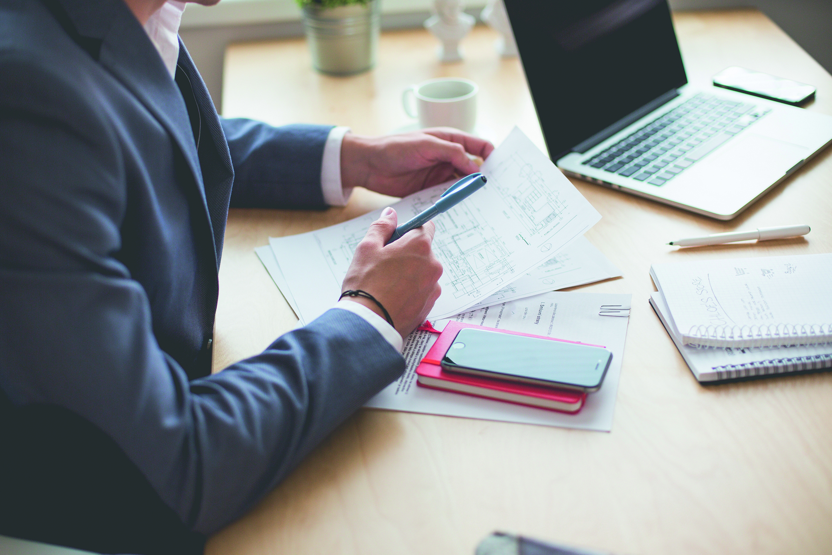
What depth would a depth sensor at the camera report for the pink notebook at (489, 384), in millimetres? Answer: 665
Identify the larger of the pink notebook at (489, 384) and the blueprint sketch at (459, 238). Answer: blueprint sketch
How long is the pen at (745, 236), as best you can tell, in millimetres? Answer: 131
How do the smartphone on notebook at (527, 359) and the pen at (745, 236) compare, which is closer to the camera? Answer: smartphone on notebook
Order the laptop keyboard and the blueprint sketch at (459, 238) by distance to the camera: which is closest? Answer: blueprint sketch
